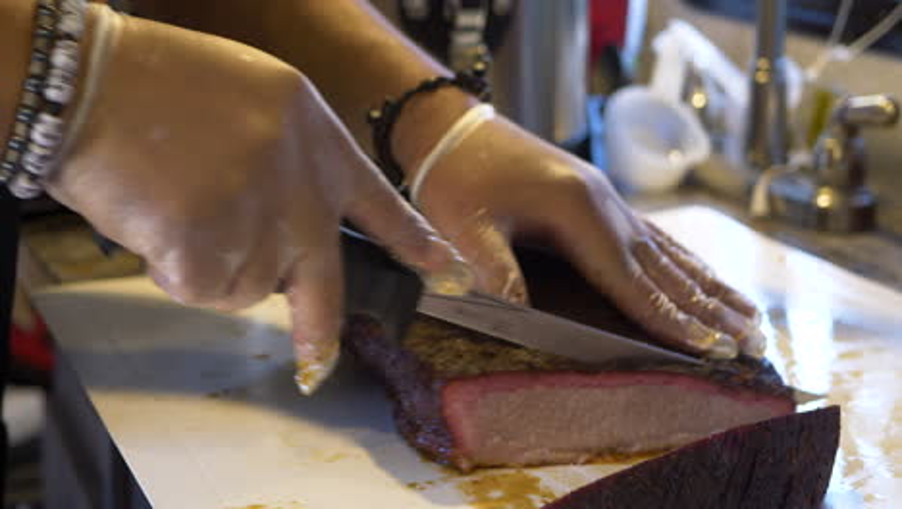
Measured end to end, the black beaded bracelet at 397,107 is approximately 6.8 centimetres.
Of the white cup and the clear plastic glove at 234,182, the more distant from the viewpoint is the white cup.
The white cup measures 6.7 centimetres across.
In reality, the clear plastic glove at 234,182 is 9.3 centimetres wide.
